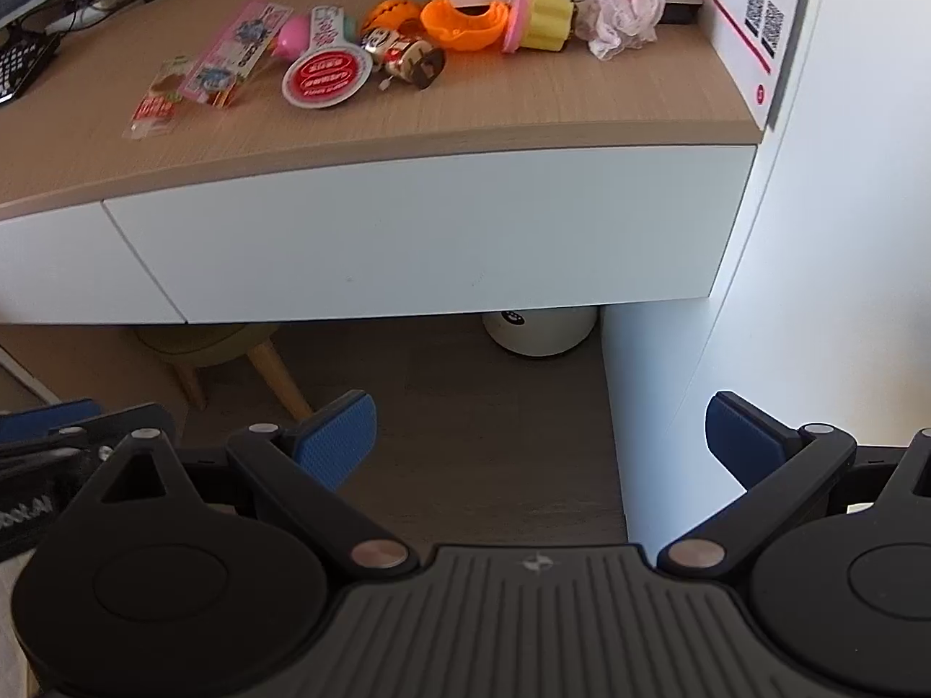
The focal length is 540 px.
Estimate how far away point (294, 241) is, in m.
0.36
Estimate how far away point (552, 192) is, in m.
0.34
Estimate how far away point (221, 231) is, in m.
0.35
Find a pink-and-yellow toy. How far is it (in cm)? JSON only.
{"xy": [540, 16], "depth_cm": 33.3}
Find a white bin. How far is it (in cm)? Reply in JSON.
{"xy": [540, 334], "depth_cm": 103.6}
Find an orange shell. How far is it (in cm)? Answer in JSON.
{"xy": [461, 24], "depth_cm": 36.1}
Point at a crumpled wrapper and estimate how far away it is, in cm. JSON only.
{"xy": [623, 6], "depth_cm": 33.5}
